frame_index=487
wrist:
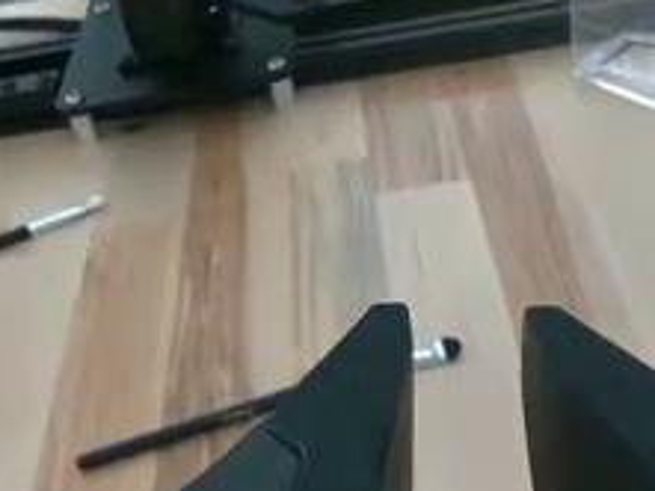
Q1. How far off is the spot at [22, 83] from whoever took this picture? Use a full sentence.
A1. The range from the camera to the spot at [22, 83] is 517 millimetres.

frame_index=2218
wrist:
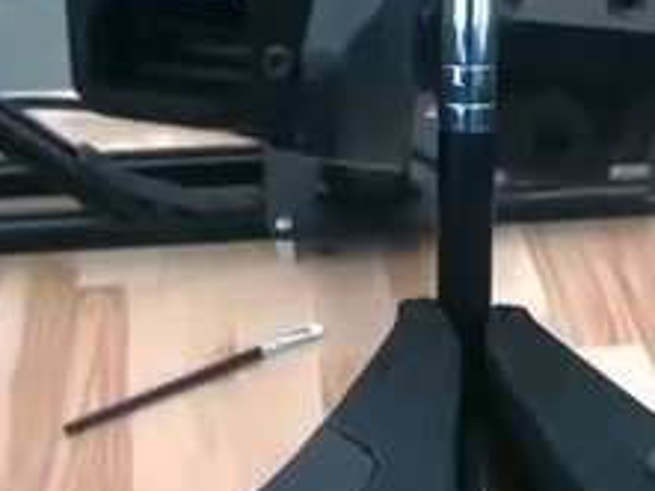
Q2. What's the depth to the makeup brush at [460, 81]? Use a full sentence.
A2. The makeup brush at [460, 81] appears at a camera distance of 107 millimetres.

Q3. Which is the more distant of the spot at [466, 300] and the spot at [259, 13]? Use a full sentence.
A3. Of the spot at [466, 300] and the spot at [259, 13], the one farther from the camera is the spot at [259, 13].

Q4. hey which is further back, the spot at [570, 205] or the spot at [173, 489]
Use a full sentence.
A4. Comparing the spot at [173, 489] and the spot at [570, 205], the more distant object is the spot at [570, 205].

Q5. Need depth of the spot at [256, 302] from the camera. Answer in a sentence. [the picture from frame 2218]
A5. The distance from the camera to the spot at [256, 302] comes out to 540 millimetres.

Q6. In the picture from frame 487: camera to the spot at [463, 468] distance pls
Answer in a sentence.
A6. The distance from the camera to the spot at [463, 468] comes out to 315 millimetres.

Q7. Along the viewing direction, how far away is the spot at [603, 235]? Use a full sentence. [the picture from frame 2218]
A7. By my estimate, the spot at [603, 235] is 580 millimetres from the camera.

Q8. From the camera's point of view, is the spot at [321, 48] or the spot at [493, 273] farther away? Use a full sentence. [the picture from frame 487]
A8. Comparing the spot at [321, 48] and the spot at [493, 273], the more distant object is the spot at [321, 48].

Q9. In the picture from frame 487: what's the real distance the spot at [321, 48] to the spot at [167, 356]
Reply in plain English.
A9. Straight-line distance, the spot at [321, 48] to the spot at [167, 356]: 208 millimetres.

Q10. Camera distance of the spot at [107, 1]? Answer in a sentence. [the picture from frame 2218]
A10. The distance from the camera to the spot at [107, 1] comes out to 184 millimetres.

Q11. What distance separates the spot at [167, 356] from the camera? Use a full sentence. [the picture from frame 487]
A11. The camera sees the spot at [167, 356] at a depth of 378 millimetres.

